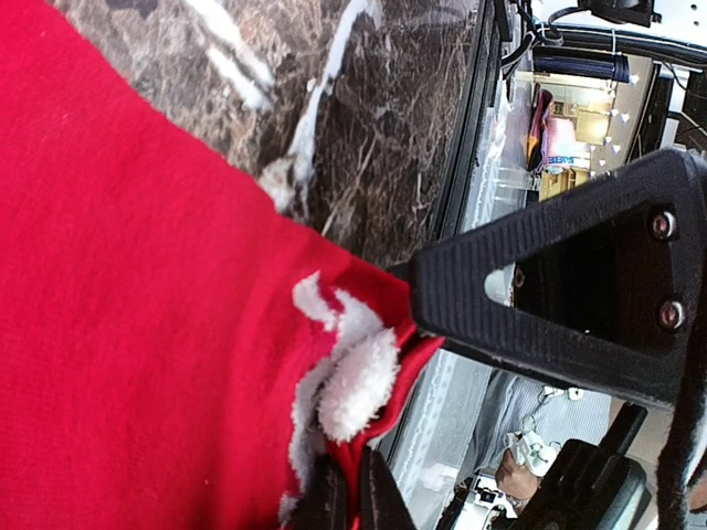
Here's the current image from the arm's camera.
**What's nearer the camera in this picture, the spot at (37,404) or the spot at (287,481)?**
spot at (37,404)

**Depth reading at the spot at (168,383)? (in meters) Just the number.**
0.052

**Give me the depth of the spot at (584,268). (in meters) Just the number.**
0.097

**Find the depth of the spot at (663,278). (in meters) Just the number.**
0.070

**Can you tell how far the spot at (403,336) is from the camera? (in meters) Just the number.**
0.092

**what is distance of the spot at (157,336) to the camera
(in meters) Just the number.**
0.050

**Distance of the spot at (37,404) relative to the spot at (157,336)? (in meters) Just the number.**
0.021

